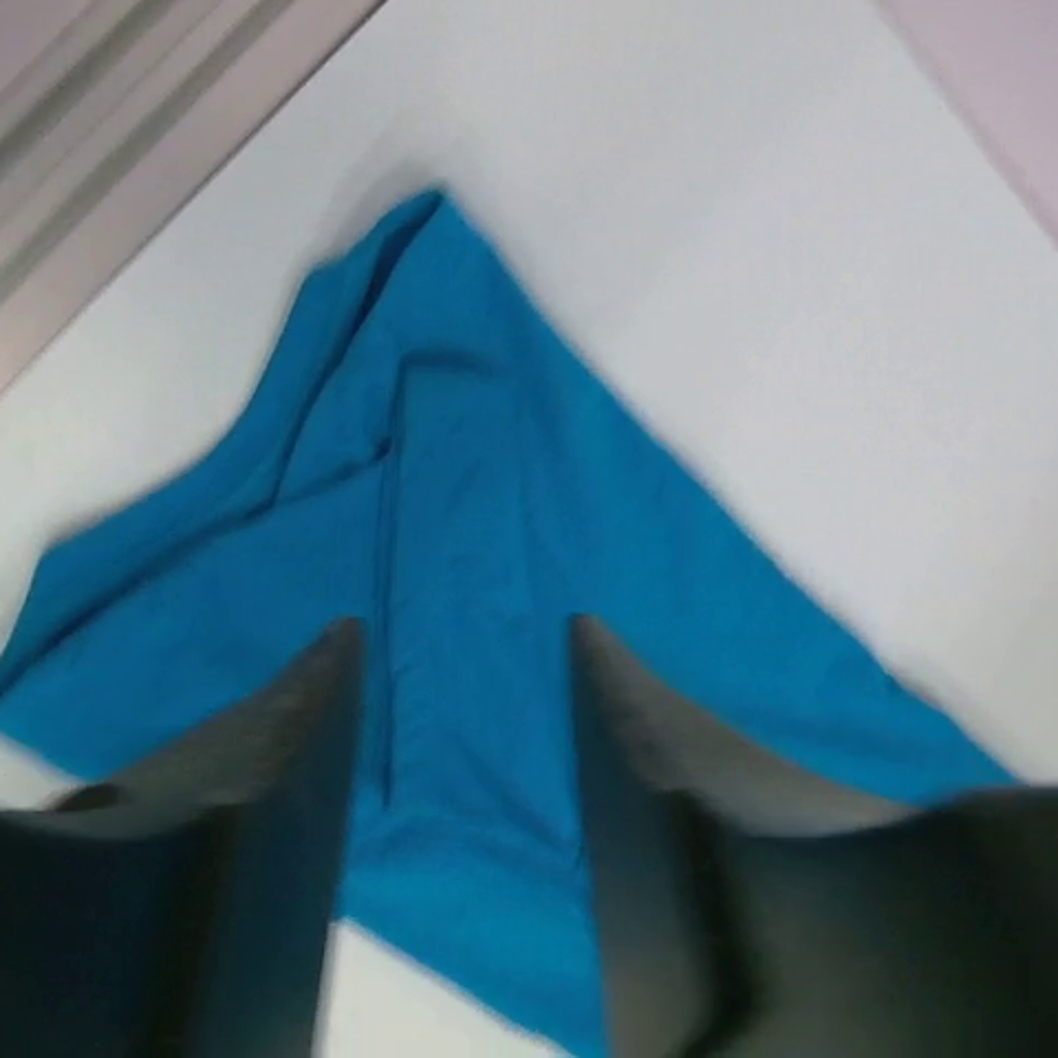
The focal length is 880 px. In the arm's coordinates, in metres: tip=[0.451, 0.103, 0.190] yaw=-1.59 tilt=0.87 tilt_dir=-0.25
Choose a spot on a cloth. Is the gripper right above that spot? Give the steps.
Cloth: at (428, 474)
Going straight down, the gripper lands at: (345, 555)
Offset right in the image ≈ 0.030 m
Offset up in the image ≈ 0.029 m
Image right, in the arm's axes = (cos(yaw), sin(yaw)) = (cos(-1.59), sin(-1.59)) = (-0.019, -1.000)
Image up, in the arm's axes = (-sin(yaw), cos(yaw)) = (1.000, -0.019)
Move = offset right × image right + offset up × image up = 0.030 × (-0.019, -1.000) + 0.029 × (1.000, -0.019) = (0.028, -0.031) m
Target = tip + move = (0.451, 0.103) + (0.028, -0.031) = (0.479, 0.072) m
Distance to move = √(0.028² + (-0.031)²) = 0.042 m
Lined up (within 0.02 m)? 0.042 ≥ 0.02, so no
